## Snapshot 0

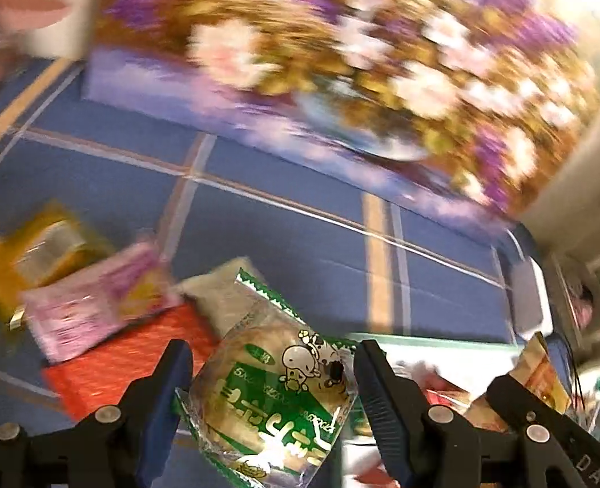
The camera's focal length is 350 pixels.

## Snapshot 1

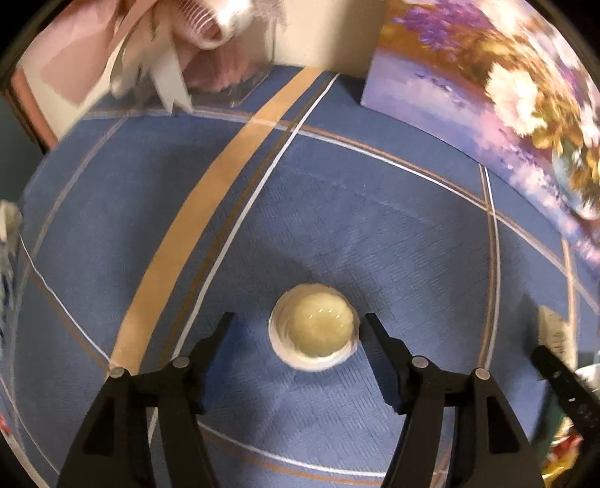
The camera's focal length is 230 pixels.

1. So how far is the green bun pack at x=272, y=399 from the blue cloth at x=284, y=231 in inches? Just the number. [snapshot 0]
9.7
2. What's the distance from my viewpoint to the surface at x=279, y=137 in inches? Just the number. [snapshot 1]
6.8
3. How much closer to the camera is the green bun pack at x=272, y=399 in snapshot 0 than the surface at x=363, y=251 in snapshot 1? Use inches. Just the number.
1.7
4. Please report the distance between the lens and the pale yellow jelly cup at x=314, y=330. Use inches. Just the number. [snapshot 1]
3.8
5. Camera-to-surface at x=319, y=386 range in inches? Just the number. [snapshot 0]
4.0
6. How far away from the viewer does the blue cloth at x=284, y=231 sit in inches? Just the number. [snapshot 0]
13.2
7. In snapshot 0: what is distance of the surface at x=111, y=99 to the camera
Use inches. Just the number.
12.8
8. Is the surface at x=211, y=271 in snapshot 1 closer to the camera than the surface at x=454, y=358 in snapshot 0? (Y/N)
Y.
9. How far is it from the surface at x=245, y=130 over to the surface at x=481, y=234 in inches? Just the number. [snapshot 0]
14.0
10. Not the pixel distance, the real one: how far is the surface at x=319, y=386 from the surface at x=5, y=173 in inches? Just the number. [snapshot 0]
13.0
